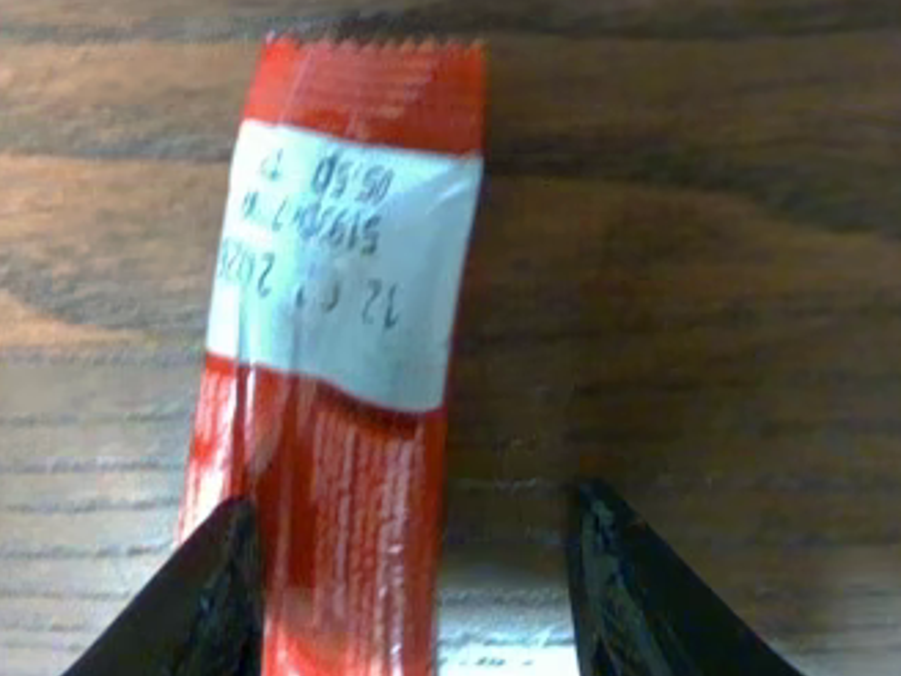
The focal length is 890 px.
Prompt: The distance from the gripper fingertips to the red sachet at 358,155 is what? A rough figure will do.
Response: 0.04 meters

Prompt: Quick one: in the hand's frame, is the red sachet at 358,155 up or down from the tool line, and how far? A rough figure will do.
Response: 0.04 meters up

